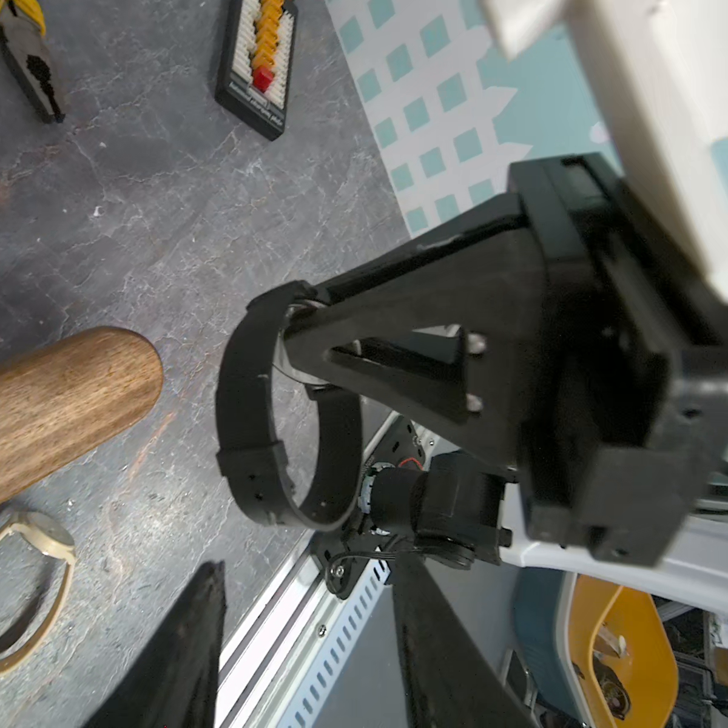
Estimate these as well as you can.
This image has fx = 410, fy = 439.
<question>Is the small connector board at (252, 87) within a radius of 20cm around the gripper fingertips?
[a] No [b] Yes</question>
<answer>a</answer>
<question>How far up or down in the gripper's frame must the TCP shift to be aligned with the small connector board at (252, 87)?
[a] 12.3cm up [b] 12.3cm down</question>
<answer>a</answer>
